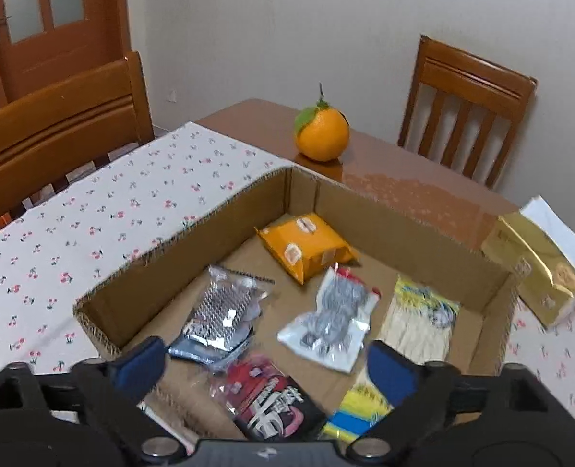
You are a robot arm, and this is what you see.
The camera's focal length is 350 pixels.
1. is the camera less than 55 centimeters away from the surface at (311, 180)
yes
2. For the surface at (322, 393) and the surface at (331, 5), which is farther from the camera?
the surface at (331, 5)
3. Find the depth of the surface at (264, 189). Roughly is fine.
34 centimeters
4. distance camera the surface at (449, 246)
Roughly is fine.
30 centimeters
